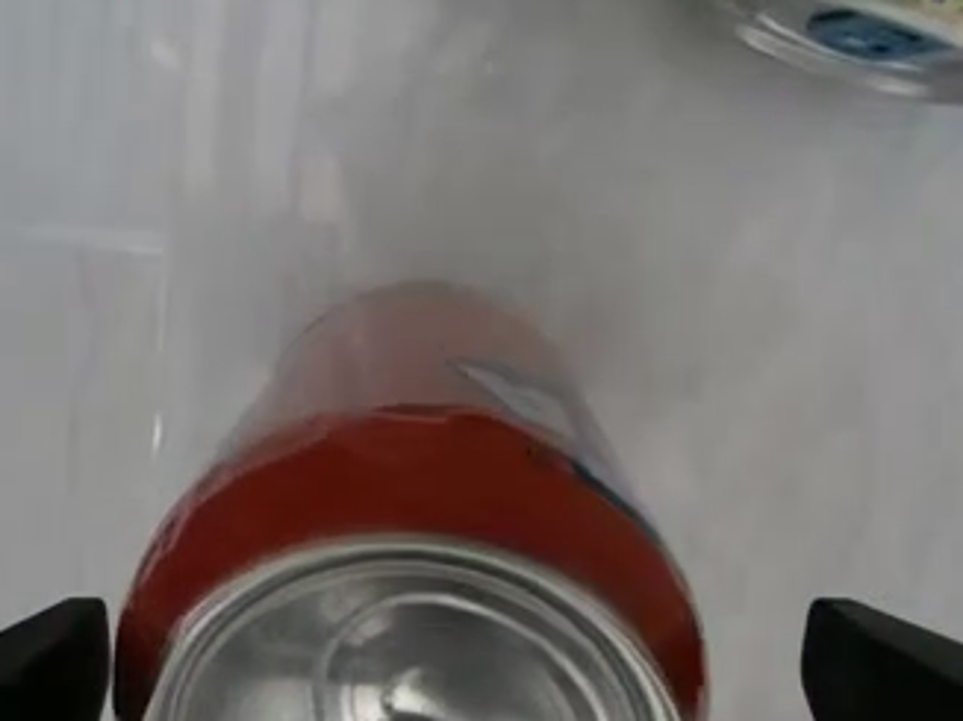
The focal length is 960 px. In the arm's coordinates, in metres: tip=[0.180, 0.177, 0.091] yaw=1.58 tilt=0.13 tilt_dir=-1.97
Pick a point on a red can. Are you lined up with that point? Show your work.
Red can: pixel (413, 648)
Spot straight below the gripper: (447, 637)
Offset right in the image ≈ -0.003 m
Offset up in the image ≈ 0.008 m
Image right, in the arm's axes = (cos(yaw), sin(yaw)) = (cos(1.58), sin(1.58)) = (-0.009, 1.000)
Image up, in the arm's axes = (-sin(yaw), cos(yaw)) = (-1.000, -0.009)
Move = offset right · image right + offset up · image up = -0.003 · (-0.009, 1.000) + 0.008 · (-1.000, -0.009) = (-0.008, -0.003) m
Goal = tip + move = (0.180, 0.177) + (-0.008, -0.003) = (0.172, 0.174) m
Length of the move = √((-0.008)² + (-0.003)²) = 0.009 m
Lined up (within 0.02 m)? 0.009 < 0.02, so yes
